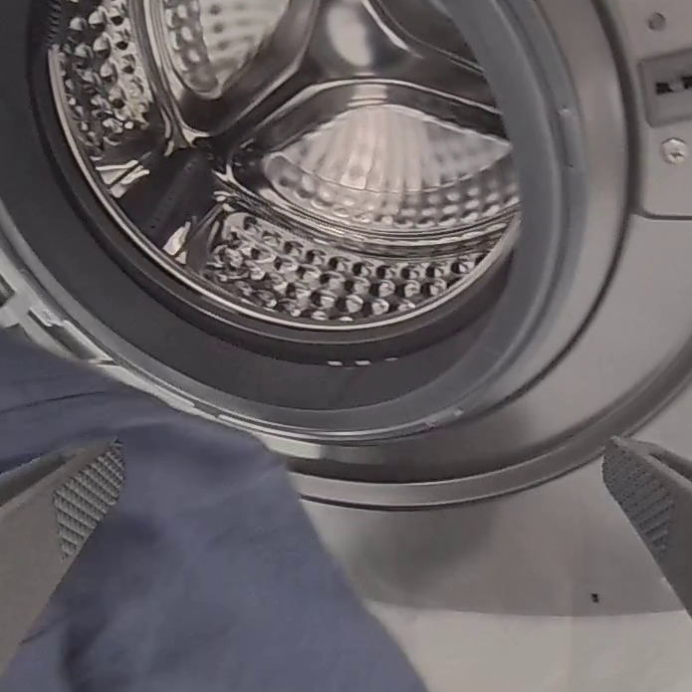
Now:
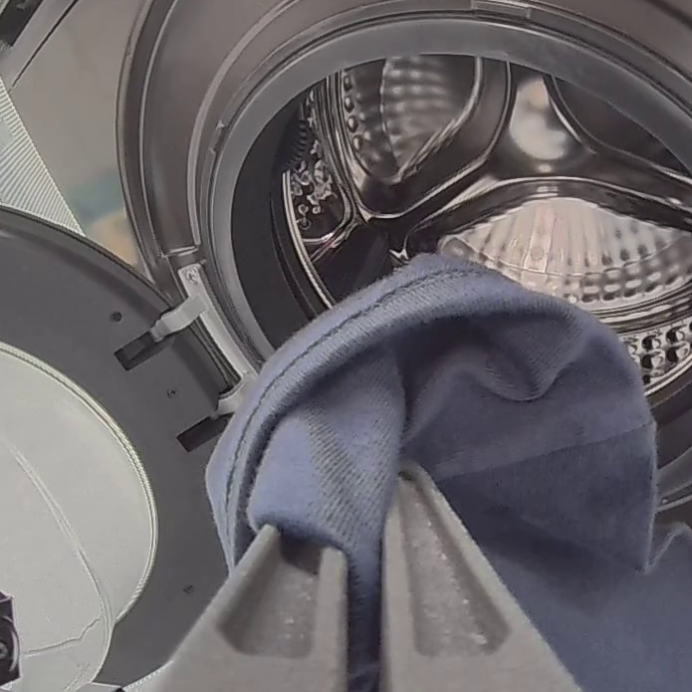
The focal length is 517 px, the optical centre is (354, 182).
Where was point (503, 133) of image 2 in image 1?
[317, 32]
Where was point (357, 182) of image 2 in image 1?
[176, 96]
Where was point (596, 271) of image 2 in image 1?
[416, 193]
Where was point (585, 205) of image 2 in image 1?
[410, 116]
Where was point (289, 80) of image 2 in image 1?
out of view
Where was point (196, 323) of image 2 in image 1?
out of view
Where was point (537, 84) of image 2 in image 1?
out of view
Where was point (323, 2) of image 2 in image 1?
out of view
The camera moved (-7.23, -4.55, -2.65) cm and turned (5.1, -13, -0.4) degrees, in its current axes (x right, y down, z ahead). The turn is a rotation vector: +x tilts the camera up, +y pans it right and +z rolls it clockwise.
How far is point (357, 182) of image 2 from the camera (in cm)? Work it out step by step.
In image 1: (176, 96)
Lens distortion: too large to triangulate
Estimated depth ≈ 62.4 cm
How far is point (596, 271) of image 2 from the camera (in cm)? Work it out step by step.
In image 1: (416, 193)
Lens distortion: too large to triangulate
Estimated depth ≈ 50.8 cm
